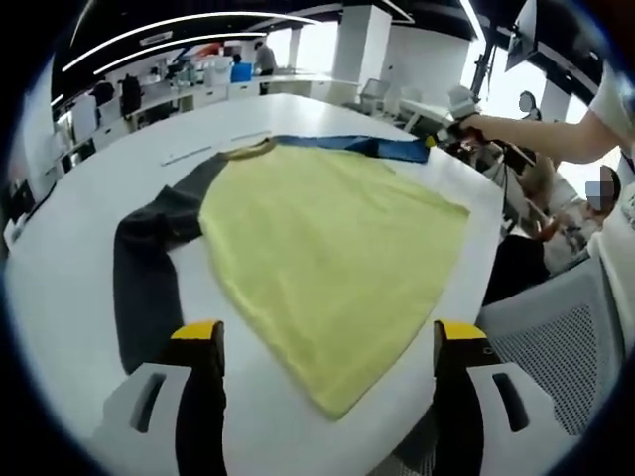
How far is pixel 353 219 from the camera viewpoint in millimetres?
272

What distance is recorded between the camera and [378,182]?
347 mm

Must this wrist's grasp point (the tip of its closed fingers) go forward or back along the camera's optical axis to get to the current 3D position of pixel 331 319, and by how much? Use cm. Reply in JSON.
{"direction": "forward", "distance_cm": 5.0}

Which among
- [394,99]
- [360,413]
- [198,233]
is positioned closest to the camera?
[360,413]

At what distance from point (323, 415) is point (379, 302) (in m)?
0.12

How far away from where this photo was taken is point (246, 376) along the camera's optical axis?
0.13 meters

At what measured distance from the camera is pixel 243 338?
0.15 metres

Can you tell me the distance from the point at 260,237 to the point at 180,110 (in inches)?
122.32

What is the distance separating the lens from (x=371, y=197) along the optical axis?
1.025 feet

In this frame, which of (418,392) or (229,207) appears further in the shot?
(229,207)

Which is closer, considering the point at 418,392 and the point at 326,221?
the point at 418,392

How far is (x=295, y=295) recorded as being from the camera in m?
0.19

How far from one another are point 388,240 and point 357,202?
0.08 metres

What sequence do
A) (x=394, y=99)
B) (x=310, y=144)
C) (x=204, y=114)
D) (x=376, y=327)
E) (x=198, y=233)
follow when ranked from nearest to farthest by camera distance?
(x=376, y=327) < (x=198, y=233) < (x=310, y=144) < (x=204, y=114) < (x=394, y=99)

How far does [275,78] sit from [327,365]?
315.6 centimetres

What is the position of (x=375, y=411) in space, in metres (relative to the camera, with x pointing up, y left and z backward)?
(-0.139, -0.039, -0.118)

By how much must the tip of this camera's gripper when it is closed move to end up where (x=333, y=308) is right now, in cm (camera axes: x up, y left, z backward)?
(-1.7, -0.9, -5.7)

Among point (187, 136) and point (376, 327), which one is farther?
point (187, 136)

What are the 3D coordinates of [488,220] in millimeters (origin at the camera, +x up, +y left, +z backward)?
(27, -324, -329)

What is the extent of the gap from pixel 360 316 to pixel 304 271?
71 millimetres

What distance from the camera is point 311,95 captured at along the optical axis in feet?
8.32

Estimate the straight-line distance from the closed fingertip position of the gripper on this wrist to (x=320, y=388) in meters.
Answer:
0.07

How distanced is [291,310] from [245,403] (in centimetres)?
9.3

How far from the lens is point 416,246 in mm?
251

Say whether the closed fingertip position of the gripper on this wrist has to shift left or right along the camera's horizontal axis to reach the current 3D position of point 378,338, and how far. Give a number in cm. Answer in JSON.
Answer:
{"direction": "right", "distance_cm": 4.8}

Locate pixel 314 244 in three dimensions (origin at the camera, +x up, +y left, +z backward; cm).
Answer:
(-1.1, 1.4, -23.4)

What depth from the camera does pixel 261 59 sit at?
3.13 metres
